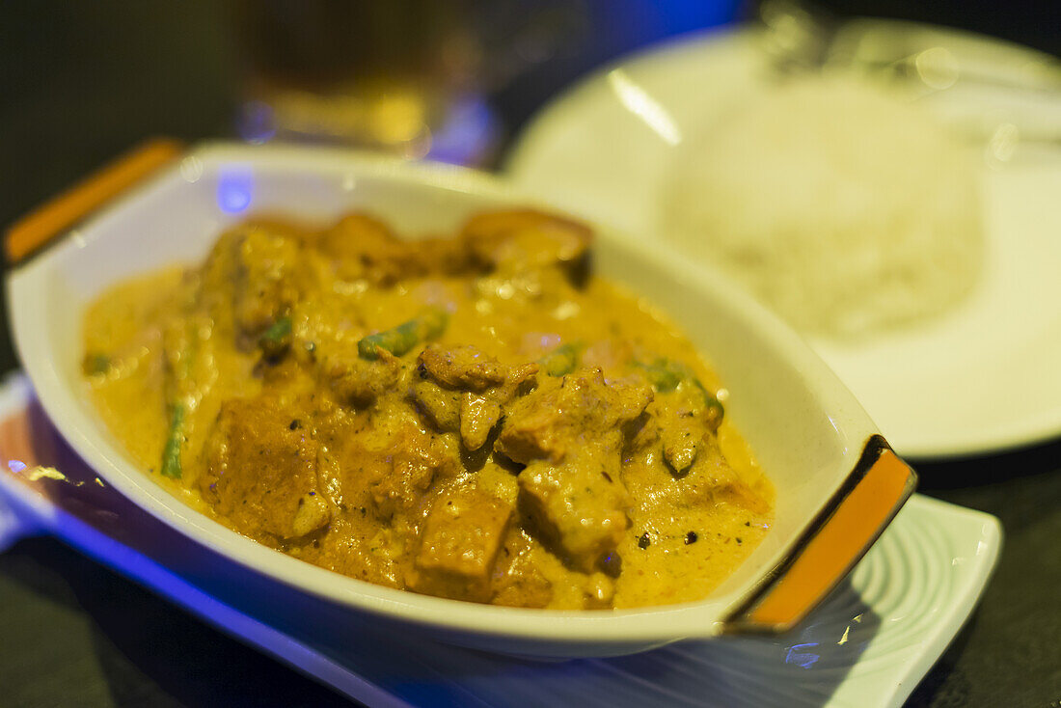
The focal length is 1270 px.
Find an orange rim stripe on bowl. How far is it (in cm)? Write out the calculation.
Location: (830, 541)
Edge pixels: (754, 631), (901, 461)
Span in the image = sqrt((901 - 754)**2 + (631 - 461)**2) = 225 px
Actual span ~ 4.0 cm
Distance from the camera = focal length * actual span / span in the image = 1270 * 4.0 / 225 = 22.6 cm
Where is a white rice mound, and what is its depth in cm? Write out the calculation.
Location: (831, 207)
Edge pixels: (676, 166), (982, 245)
Span in the image = sqrt((982 - 676)**2 + (245 - 166)**2) = 316 px
Actual span ~ 11.0 cm
Distance from the camera = focal length * actual span / span in the image = 1270 * 11.0 / 316 = 44.2 cm
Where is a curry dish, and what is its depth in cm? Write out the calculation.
Location: (434, 412)
Edge pixels: (89, 327), (768, 492)
Span in the image = sqrt((768 - 89)**2 + (492 - 327)**2) = 699 px
Actual span ~ 14.1 cm
Distance from the camera = focal length * actual span / span in the image = 1270 * 14.1 / 699 = 25.6 cm
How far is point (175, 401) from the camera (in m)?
0.272
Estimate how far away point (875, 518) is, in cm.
22.8
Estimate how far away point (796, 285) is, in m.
0.430
